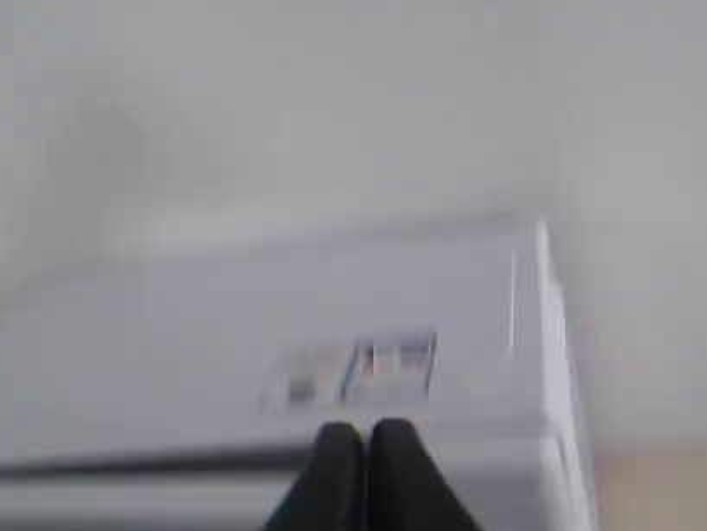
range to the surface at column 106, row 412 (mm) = 499
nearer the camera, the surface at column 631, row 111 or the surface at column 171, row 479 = surface at column 171, row 479
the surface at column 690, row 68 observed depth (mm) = 593
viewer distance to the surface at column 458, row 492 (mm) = 371
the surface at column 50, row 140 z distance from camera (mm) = 723
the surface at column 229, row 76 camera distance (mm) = 666
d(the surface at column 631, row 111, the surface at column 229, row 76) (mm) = 305
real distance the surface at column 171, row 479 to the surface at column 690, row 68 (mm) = 440
